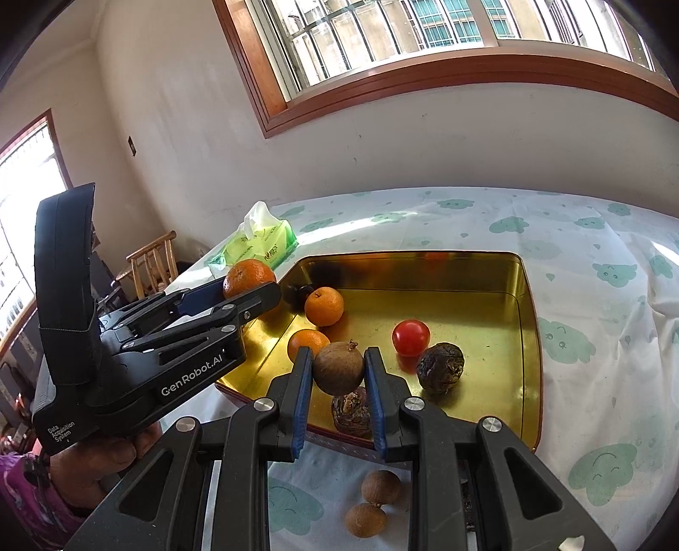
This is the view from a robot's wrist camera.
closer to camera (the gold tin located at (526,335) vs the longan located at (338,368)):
the longan
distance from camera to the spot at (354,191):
760 mm
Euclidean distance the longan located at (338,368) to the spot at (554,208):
441 mm
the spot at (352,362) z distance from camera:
110 mm
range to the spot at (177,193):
1518 mm
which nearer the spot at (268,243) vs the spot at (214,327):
the spot at (214,327)
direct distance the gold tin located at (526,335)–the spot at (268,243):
363 mm
